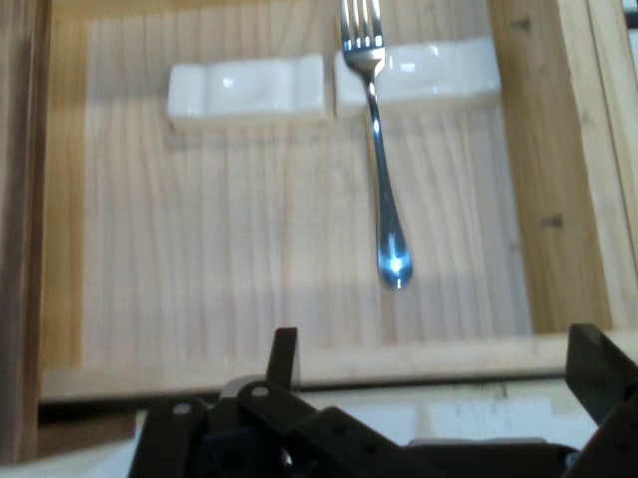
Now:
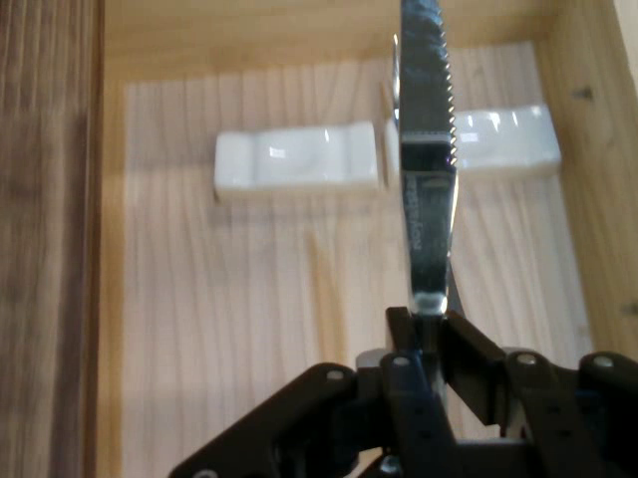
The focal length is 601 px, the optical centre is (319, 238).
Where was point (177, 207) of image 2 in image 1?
[136, 135]
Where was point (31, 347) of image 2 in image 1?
out of view
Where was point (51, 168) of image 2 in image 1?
out of view
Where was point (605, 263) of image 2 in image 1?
[534, 183]
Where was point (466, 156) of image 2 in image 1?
[409, 85]
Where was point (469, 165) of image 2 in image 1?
[411, 94]
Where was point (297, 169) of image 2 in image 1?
[248, 97]
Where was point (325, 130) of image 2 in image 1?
[277, 62]
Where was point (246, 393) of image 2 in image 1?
[196, 307]
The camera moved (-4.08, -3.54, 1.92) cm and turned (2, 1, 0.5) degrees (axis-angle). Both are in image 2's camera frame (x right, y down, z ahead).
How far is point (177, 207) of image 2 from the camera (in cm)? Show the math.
In image 1: (136, 135)
Lens distortion: small
With the camera's turn undone = (136, 135) rotated by (-2, -1, -0.5) degrees = (125, 158)
Shift in x = 125 - 177 = -52 px
Pixels from centre = 125 - 319 = -194 px
Depth = (focal length × move right - pixels from centre × move ahead) / shift = (601 × (-4.08) - (-194) × 1.92) / (-52) = (-2452.08 - (-372.48)) / (-52) = -2079.6 / (-52) = 40.0 cm
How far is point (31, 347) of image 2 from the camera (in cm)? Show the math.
In image 1: out of view, so can't triangulate
Depth by eye ≈ 26.6 cm
